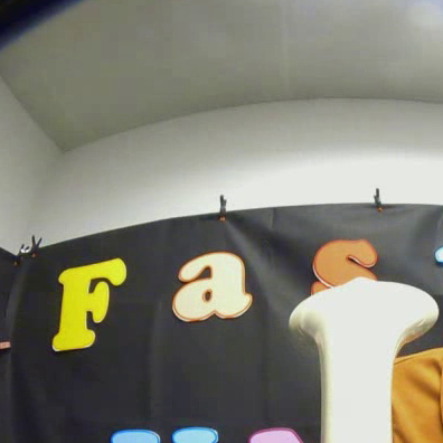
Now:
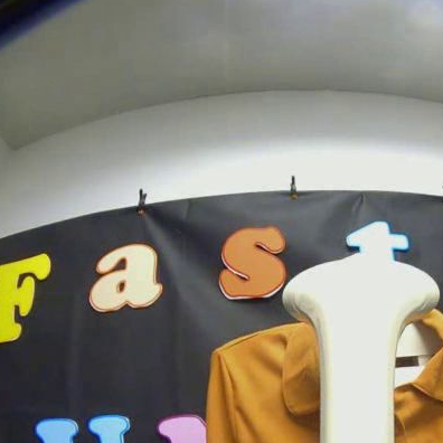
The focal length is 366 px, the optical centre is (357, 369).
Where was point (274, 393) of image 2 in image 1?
[432, 416]
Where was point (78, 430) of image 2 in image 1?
[160, 441]
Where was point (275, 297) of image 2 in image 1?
hidden
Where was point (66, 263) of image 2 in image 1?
[143, 269]
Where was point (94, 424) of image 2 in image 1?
[178, 436]
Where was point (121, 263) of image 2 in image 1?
[206, 271]
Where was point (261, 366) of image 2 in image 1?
[416, 389]
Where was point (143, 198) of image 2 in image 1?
[224, 205]
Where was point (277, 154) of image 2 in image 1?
[352, 164]
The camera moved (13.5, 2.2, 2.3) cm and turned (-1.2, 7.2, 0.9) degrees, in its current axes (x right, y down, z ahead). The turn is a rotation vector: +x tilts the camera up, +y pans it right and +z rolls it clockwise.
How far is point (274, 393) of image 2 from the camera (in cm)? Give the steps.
In image 1: (432, 416)
Lens distortion: too large to triangulate
Estimated depth ≈ 42.3 cm
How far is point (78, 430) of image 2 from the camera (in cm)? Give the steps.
In image 1: (160, 441)
Lens distortion: too large to triangulate
Estimated depth ≈ 78.3 cm
